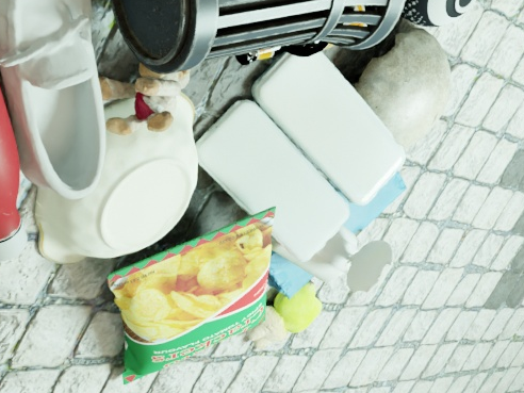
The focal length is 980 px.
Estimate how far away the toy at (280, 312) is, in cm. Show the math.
Edges: (247, 339), (317, 289)
True span ≈ 11.8 cm
Span in pixels = √((317 - 247)² + (339 - 289)²) = 86 px
Depth = focal length · true span / span in pixels = 980 · 11.8 / 86 = 134.5 cm
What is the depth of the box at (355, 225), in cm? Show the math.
Edges: (269, 278), (406, 189)
True span ≈ 21.6 cm
Span in pixels = √((406 - 269)² + (278 - 189)²) = 163 px
Depth = focal length · true span / span in pixels = 980 · 21.6 / 163 = 129.9 cm
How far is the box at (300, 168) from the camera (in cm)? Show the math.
Edges: (254, 82), (372, 200)
True span ≈ 19.0 cm
Span in pixels = √((372 - 254)² + (200 - 82)²) = 167 px
Depth = focal length · true span / span in pixels = 980 · 19.0 / 167 = 111.5 cm
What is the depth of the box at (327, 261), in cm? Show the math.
Edges: (276, 242), (383, 276)
True span ≈ 13.5 cm
Span in pixels = √((383 - 276)² + (276 - 242)²) = 112 px
Depth = focal length · true span / span in pixels = 980 · 13.5 / 112 = 118.1 cm
